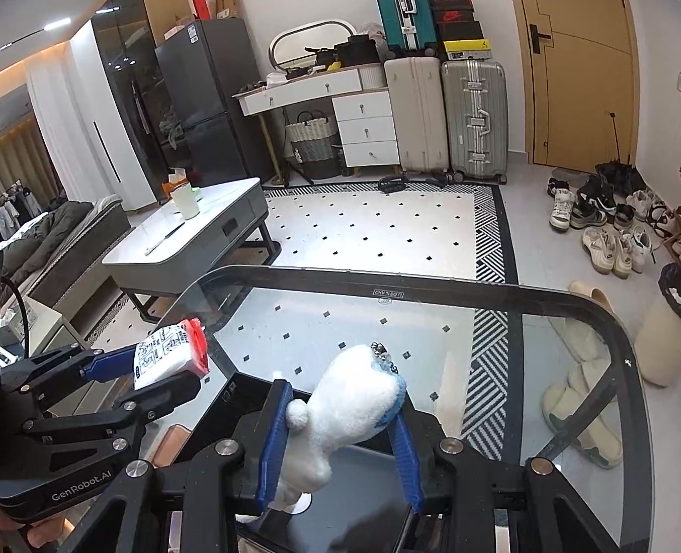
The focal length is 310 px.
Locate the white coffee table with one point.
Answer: (192, 237)
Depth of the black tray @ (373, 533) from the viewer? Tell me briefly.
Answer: Depth: 17.0 centimeters.
